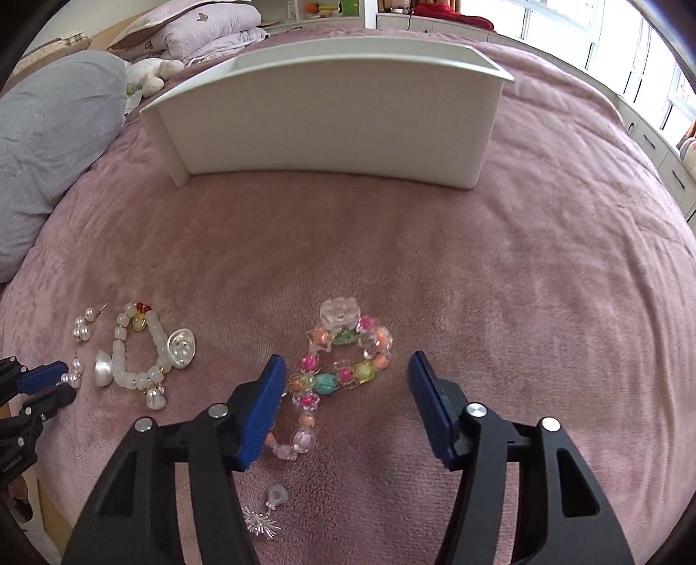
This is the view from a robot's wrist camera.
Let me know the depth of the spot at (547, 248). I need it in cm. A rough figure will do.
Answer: 15
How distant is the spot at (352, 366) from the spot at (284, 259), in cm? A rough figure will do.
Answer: 8
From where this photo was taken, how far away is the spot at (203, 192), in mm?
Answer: 204
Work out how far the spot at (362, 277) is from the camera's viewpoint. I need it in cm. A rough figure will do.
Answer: 15
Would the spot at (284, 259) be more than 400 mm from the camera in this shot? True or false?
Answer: False
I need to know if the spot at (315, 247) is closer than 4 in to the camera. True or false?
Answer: False
